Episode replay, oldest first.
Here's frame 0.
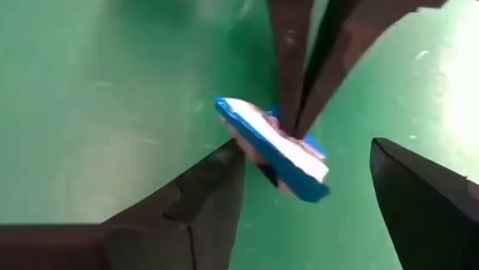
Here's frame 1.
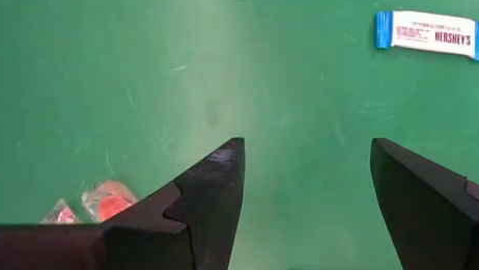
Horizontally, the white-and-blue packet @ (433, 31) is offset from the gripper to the right.
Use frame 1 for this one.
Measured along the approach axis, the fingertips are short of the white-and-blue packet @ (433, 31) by 0.19 m.
